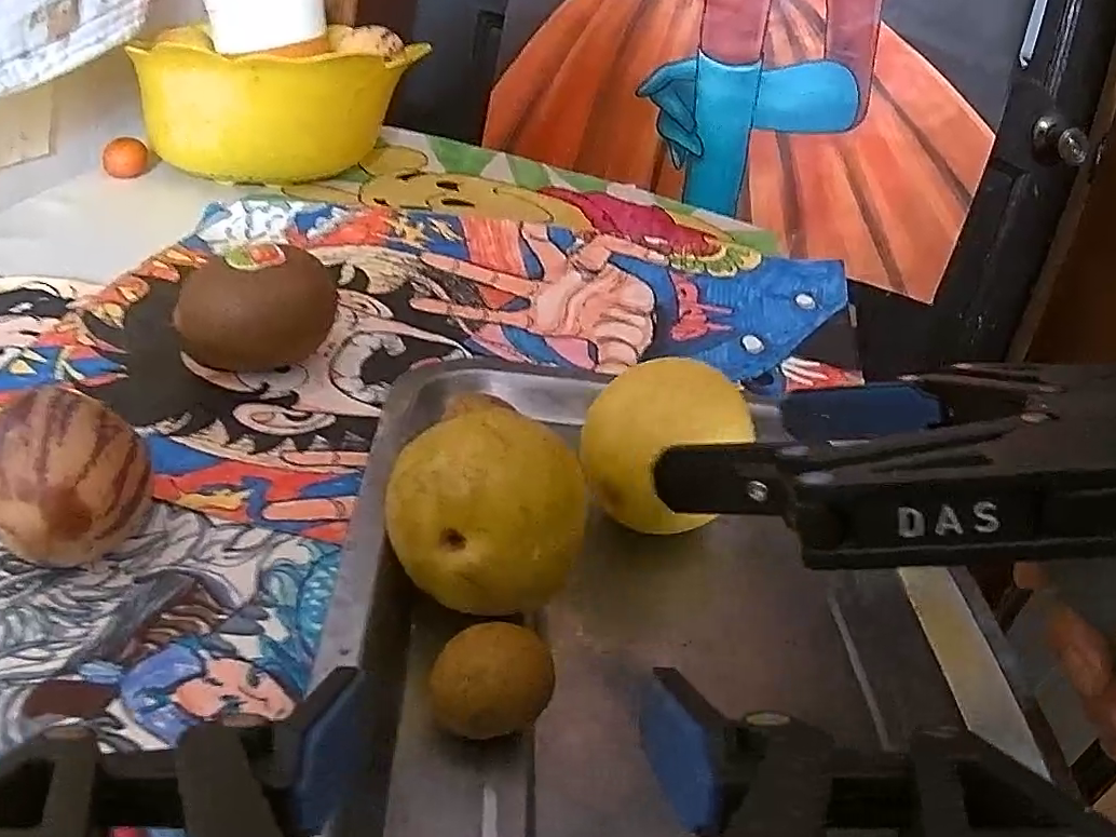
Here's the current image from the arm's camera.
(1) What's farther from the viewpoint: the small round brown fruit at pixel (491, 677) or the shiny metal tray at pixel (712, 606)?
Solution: The shiny metal tray
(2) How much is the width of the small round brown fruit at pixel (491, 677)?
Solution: Around 3.1 cm
